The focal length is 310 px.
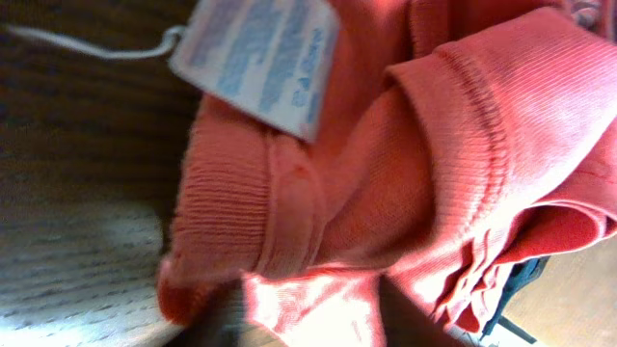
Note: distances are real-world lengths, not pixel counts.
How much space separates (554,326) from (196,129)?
89.3 cm

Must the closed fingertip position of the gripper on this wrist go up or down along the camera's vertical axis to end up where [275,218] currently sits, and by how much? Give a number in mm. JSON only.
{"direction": "up", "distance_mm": 25}

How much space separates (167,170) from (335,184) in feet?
0.126

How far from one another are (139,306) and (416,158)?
3.21 inches

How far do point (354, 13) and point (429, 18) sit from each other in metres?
0.030

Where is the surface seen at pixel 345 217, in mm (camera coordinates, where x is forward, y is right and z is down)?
(72, 8, 10)

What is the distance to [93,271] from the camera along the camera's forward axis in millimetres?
71

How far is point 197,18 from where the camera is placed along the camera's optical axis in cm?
5.9

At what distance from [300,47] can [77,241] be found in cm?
6.4

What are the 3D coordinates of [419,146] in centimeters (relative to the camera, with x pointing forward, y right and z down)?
(7.1, 2.5, -0.6)

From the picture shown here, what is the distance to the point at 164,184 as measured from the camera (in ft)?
0.236

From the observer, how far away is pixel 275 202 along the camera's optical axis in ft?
0.210

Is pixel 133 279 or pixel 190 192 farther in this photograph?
pixel 133 279

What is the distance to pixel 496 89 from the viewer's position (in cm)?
6.9

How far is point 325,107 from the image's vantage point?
7.9cm

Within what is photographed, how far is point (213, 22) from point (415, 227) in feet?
0.204

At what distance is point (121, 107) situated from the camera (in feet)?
0.194

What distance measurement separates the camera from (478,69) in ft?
0.230

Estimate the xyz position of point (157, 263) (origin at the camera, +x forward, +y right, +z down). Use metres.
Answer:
(0.081, -0.040, 0.023)

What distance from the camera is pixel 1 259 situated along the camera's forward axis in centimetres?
5.8

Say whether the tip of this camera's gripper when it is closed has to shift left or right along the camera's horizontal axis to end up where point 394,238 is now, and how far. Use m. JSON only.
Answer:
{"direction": "right", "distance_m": 0.021}

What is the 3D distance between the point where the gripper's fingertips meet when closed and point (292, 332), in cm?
2.6

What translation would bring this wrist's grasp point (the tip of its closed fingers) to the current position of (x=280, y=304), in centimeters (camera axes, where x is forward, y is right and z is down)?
(0.1, -0.8, 0.6)
